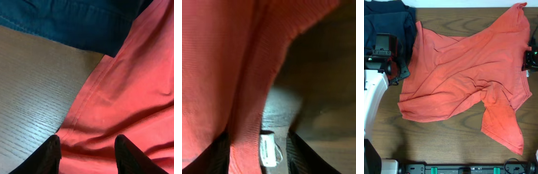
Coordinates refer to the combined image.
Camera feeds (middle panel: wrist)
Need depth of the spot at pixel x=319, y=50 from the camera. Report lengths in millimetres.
70mm
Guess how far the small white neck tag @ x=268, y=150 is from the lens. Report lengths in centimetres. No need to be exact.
11cm
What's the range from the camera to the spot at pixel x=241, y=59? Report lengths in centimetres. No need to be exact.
7cm
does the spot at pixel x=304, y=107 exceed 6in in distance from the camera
no
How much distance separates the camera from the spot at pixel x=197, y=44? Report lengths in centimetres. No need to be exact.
7cm
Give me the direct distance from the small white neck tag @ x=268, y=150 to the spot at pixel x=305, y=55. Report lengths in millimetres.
68mm
